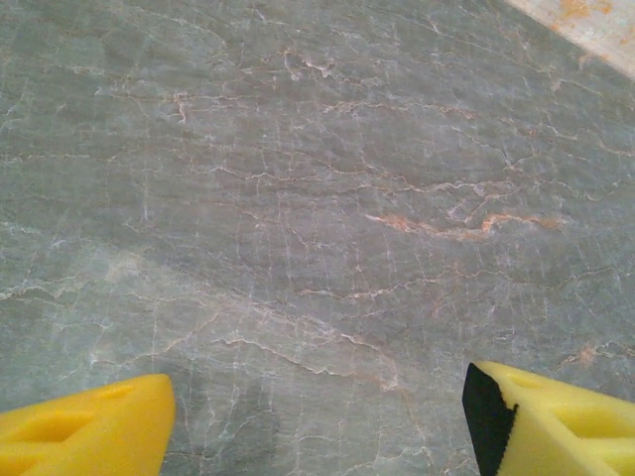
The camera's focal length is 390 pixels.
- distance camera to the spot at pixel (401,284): 9.5 inches
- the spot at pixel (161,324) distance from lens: 7.5 inches
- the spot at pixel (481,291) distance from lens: 10.3 inches
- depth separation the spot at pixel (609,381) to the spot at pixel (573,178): 2.6 inches
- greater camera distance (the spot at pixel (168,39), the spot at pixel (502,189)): the spot at pixel (502,189)
